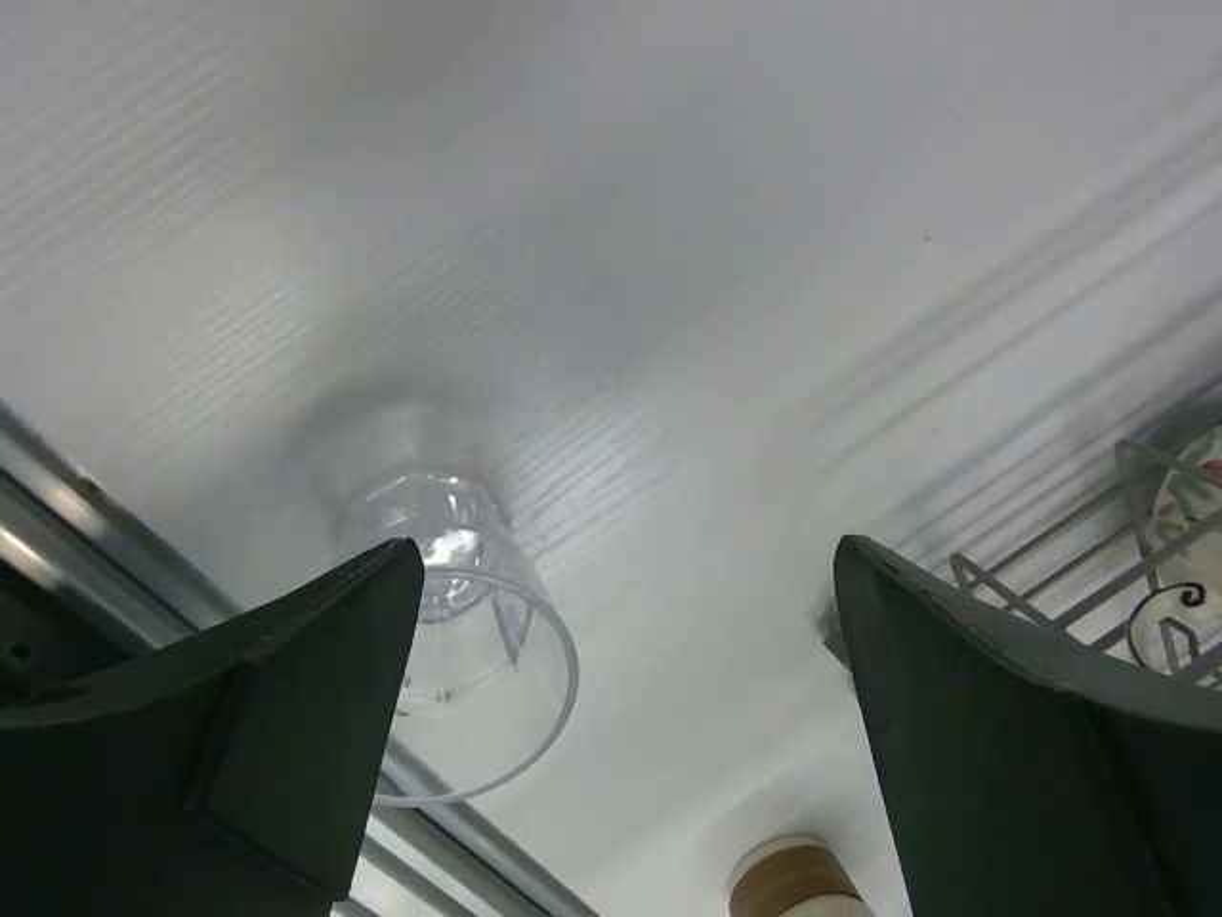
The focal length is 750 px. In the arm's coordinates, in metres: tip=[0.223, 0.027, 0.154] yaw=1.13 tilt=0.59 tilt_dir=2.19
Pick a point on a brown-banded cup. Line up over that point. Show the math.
Brown-banded cup: pixel (802, 885)
Spot straight below the gripper: (510, 384)
Error right in the image ≈ 0.129 m
Error up in the image ≈ -0.272 m
Image right, in the arm's axes = (cos(yaw), sin(yaw)) = (cos(1.13), sin(1.13)) = (0.427, 0.904)
Image up, in the arm's axes = (-sin(yaw), cos(yaw)) = (-0.904, 0.427)
Move = error right × image right + error up × image up = 0.129 × (0.427, 0.904) + (-0.272) × (-0.904, 0.427) = (0.301, 0.000) m
Target = tip + move = (0.223, 0.027) + (0.301, 0.000) = (0.524, 0.027) m
Length of the move = √(0.301² + 0.000²) = 0.301 m
Lined up before moving (within 0.02 m)? 0.301 ≥ 0.02, so no
